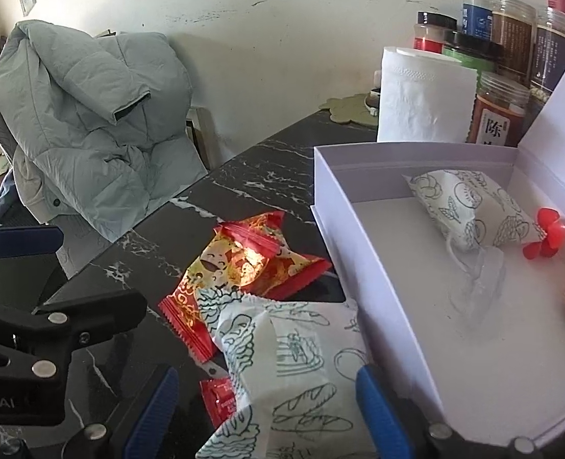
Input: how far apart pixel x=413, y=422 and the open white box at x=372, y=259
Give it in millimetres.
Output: 82
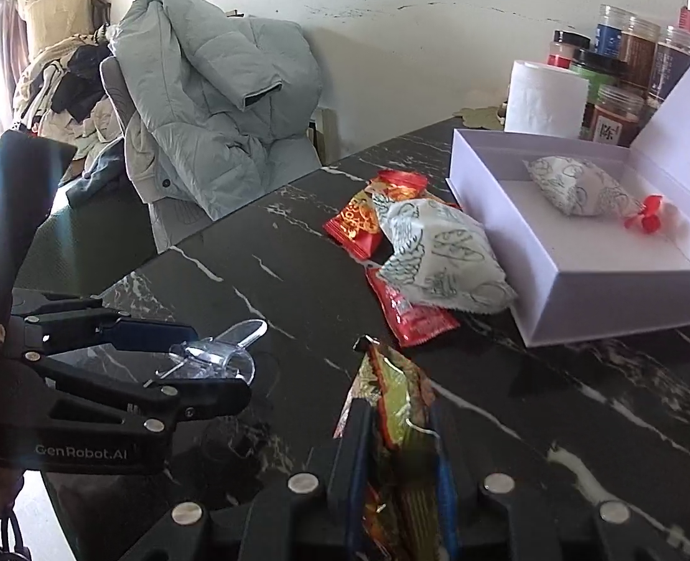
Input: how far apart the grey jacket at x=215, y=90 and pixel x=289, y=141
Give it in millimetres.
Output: 251
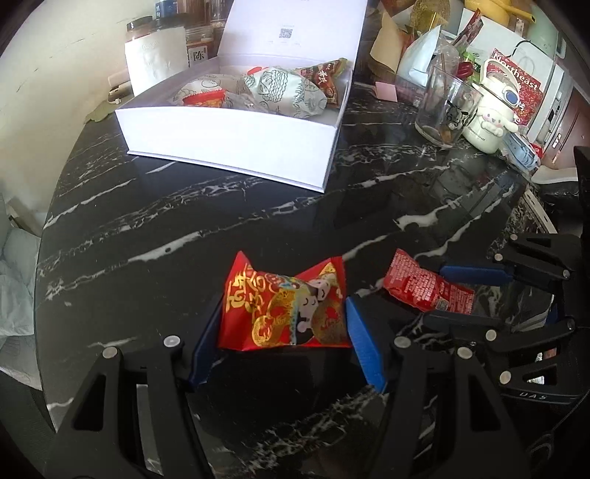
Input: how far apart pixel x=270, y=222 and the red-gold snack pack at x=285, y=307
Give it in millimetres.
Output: 76
